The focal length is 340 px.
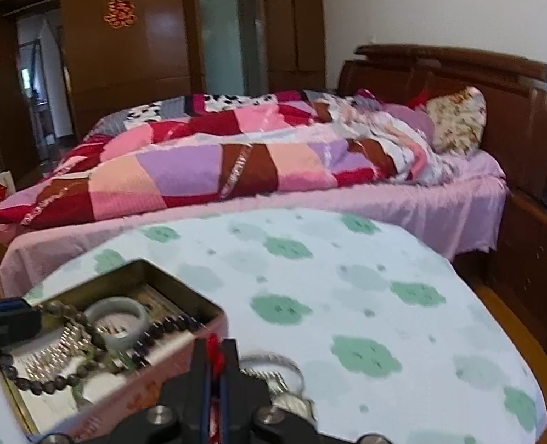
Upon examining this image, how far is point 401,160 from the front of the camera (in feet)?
3.865

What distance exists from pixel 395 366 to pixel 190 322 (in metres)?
0.207

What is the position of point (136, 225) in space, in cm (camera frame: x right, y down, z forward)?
(-37.1, 0.3, 86.7)

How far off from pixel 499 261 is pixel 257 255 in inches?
52.99

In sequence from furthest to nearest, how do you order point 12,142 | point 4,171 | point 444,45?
point 12,142 → point 4,171 → point 444,45

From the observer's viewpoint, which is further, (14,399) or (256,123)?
(256,123)

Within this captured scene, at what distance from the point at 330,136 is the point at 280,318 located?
1.045 metres

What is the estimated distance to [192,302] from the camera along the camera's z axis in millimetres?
320

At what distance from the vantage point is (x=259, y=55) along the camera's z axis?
124.03 inches

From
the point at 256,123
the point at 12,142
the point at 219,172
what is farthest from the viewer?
the point at 12,142

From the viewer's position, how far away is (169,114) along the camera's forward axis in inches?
74.41

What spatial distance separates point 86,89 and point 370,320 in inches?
133.32

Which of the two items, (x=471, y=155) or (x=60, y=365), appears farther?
(x=471, y=155)

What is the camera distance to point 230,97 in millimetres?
2209

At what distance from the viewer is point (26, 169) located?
308.1 centimetres

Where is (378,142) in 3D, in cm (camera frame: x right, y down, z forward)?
(42.2, -31.8, 127.2)

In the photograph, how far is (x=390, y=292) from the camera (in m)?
0.375

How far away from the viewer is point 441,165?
3.972ft

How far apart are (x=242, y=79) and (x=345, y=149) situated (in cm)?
319.1

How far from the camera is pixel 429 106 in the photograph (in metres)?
1.603

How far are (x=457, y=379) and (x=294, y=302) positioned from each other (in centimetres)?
19.6

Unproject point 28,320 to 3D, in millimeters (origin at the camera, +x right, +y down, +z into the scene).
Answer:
(-131, 51, 141)

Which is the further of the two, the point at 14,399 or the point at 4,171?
the point at 4,171
